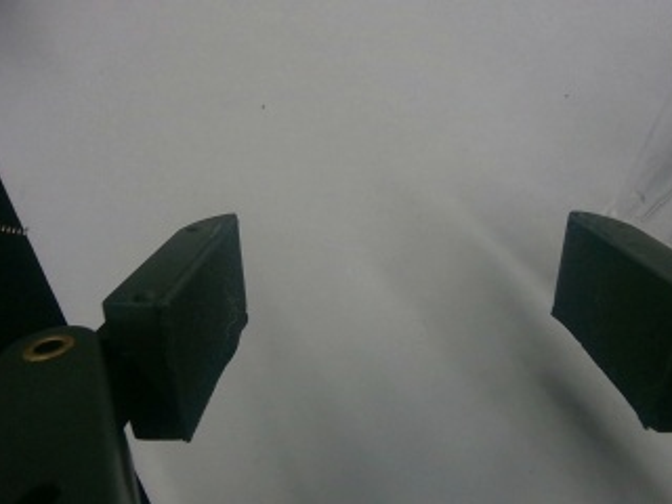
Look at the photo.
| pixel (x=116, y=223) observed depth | 193 millimetres |
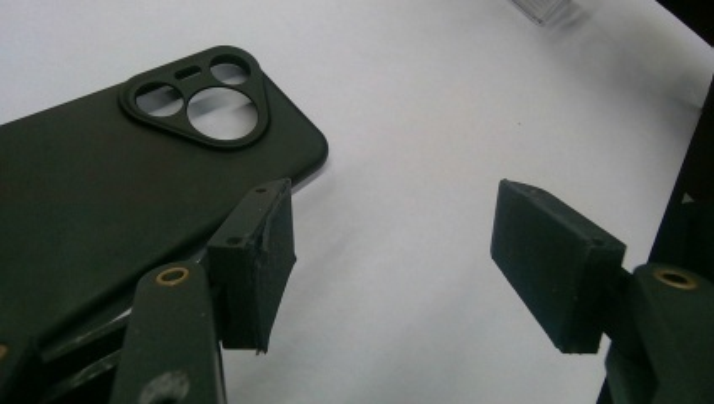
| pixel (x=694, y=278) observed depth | 66 millimetres |
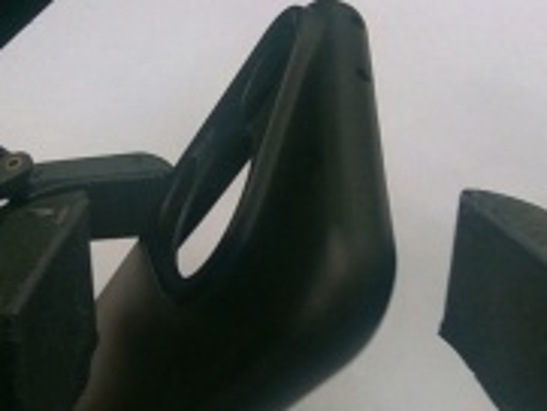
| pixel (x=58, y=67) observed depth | 426 millimetres |
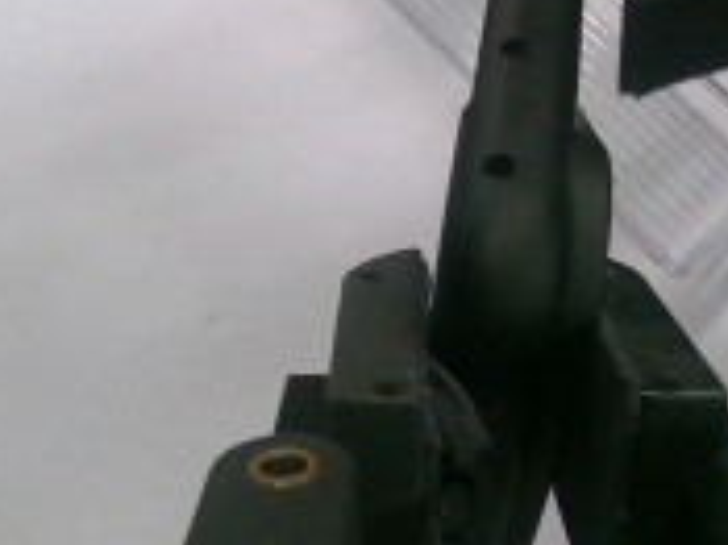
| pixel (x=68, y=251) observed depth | 274 millimetres |
